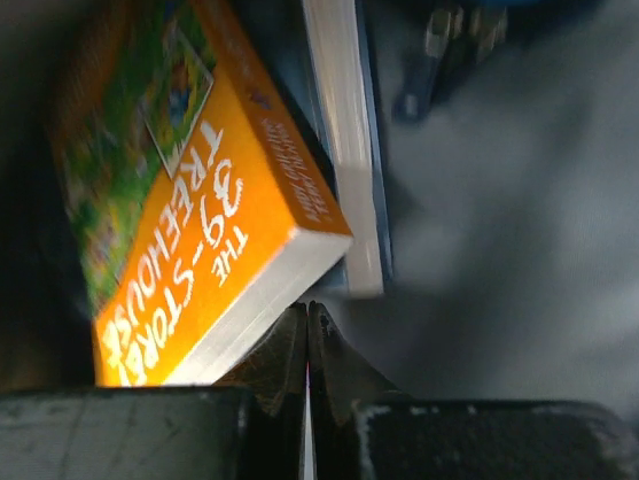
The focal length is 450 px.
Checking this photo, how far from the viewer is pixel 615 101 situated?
0.444 feet

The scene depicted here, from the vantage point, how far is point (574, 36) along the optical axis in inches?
5.68

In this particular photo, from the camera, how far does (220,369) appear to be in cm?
15.5

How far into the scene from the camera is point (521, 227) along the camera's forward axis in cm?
14.2

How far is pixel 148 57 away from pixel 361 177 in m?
0.09

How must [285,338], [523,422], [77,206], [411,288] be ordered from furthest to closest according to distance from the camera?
[77,206] → [411,288] → [285,338] → [523,422]

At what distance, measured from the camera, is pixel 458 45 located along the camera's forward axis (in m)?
0.15

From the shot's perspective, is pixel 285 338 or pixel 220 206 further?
pixel 220 206

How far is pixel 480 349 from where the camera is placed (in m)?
0.14

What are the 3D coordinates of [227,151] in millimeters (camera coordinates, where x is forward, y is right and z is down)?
(138, -28, -27)

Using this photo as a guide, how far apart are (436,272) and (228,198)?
74mm

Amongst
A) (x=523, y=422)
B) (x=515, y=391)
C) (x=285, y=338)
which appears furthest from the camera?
(x=515, y=391)

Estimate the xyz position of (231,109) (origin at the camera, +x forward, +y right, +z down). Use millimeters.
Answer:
(138, -27, -39)

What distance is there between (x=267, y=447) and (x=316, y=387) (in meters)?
0.03

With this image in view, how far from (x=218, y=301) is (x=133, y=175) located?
0.07m

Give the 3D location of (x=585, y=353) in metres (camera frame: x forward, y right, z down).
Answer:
(0.126, 0.075, 0.032)

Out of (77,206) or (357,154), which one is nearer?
(357,154)

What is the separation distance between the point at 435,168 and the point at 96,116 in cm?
14.1

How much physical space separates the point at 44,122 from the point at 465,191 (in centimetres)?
19.3

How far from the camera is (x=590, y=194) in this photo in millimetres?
134

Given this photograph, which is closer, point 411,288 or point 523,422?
point 523,422

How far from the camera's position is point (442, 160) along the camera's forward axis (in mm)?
162

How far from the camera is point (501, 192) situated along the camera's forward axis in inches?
5.82
